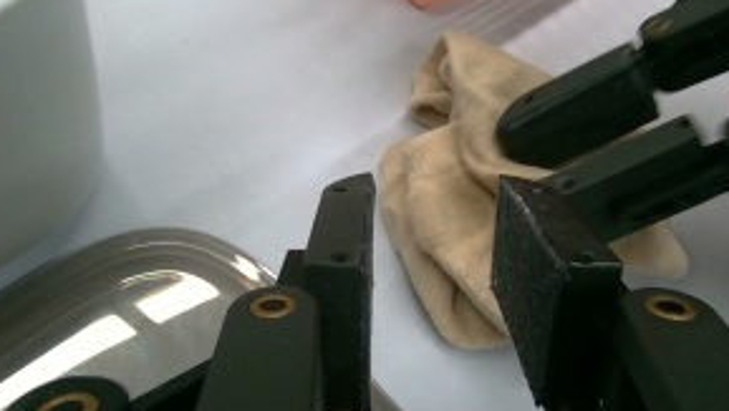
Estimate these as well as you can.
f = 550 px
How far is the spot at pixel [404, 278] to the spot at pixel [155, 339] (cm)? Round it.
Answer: 7 cm
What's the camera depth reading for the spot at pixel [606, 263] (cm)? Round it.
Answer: 7 cm
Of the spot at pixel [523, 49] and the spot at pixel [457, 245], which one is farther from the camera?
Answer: the spot at pixel [523, 49]
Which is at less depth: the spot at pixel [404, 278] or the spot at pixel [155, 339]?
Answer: the spot at pixel [155, 339]
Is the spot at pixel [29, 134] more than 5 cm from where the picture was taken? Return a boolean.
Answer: true
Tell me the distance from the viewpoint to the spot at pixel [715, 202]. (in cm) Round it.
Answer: 21 cm
